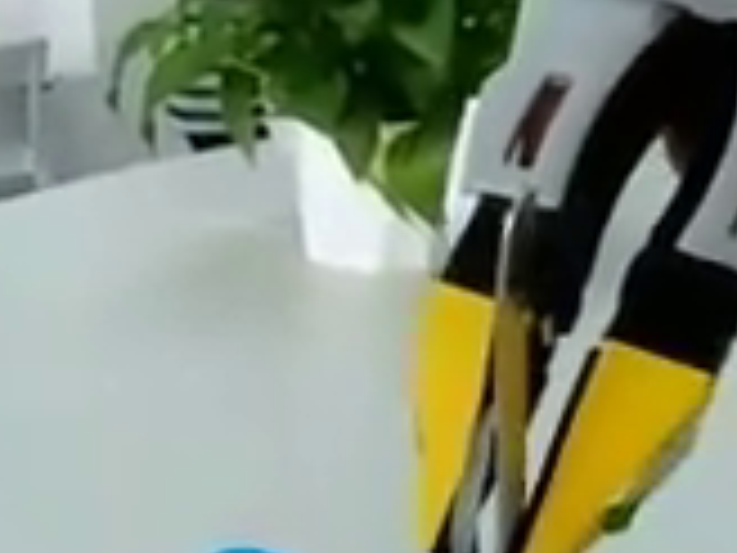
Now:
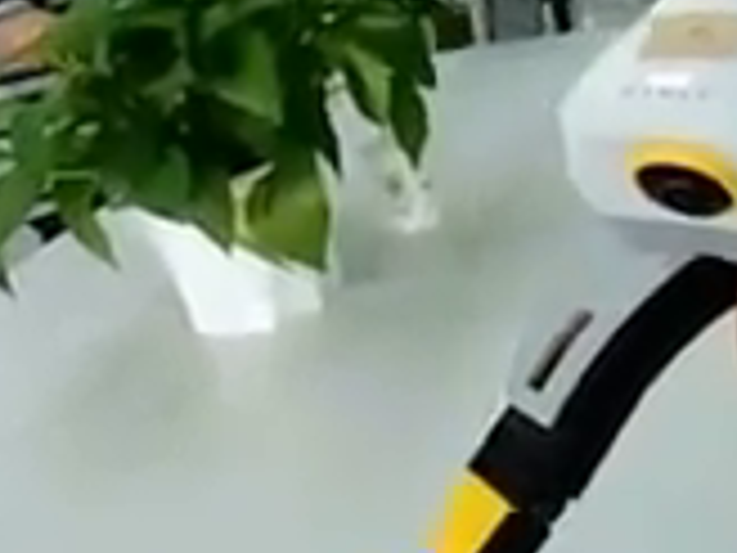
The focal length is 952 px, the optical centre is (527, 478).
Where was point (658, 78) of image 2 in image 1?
moved
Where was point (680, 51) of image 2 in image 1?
moved
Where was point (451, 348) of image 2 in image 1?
hidden
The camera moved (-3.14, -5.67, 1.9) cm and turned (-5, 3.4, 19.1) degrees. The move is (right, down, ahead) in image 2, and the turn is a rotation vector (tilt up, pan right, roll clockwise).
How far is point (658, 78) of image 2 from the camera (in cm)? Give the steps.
In image 1: it moved, so can't triangulate
Estimated depth ≈ 18.4 cm
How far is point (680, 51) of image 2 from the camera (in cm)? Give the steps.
In image 1: it moved, so can't triangulate
Estimated depth ≈ 18.4 cm
